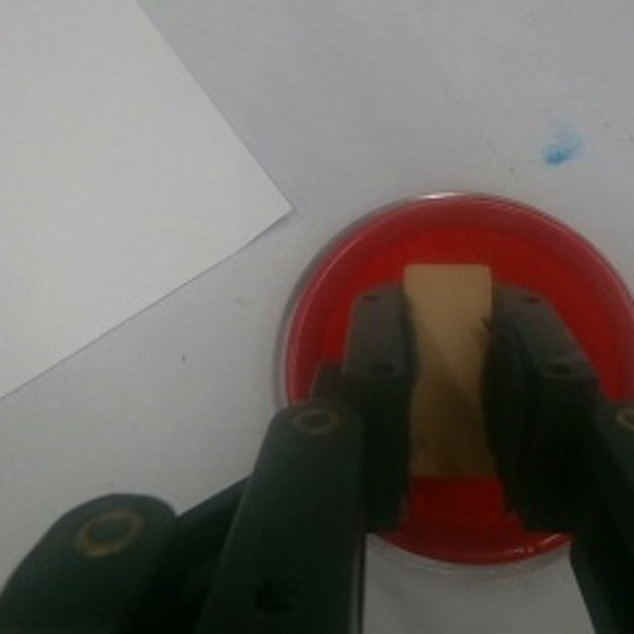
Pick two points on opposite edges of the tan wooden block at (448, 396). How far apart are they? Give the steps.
True size ≈ 3.6 cm
Edges: (447, 264), (450, 476)
Apparent size = √((450 - 447)² + (476 - 264)²) = 212 px
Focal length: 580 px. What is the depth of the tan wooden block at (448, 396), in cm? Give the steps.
Depth = focal length × true size / apparent size = 580 × 3.6 / 212 = 9.8 cm
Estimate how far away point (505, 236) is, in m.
0.13
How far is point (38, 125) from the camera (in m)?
0.14
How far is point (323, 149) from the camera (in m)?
0.14
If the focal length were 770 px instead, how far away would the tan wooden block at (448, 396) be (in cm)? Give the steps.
Depth = focal length × true size / apparent size = 770 × 3.6 / 212 = 13.1 cm
